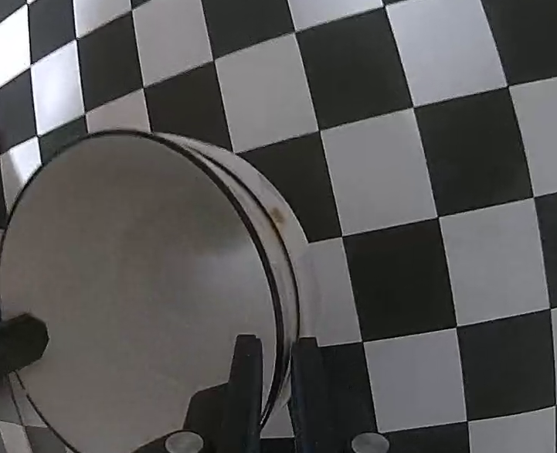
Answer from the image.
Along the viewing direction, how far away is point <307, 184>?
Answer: That's 0.201 meters.
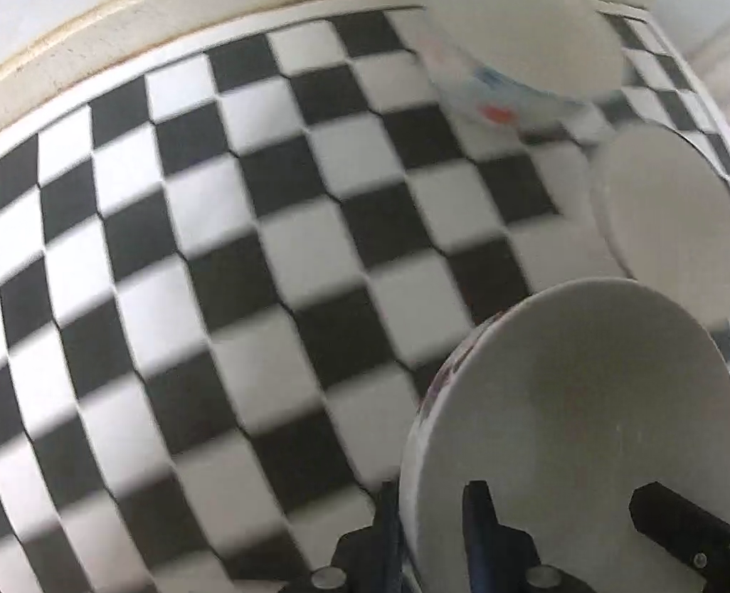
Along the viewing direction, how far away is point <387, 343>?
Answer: That's 0.260 meters.
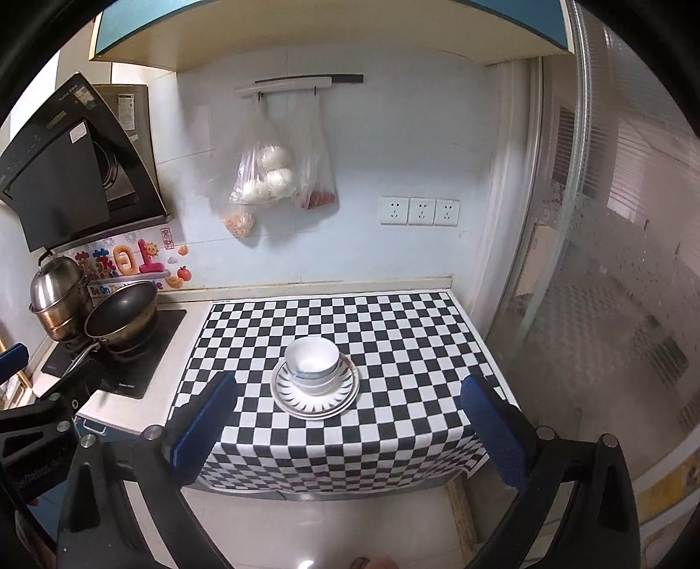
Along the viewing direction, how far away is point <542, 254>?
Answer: That's 0.657 meters.
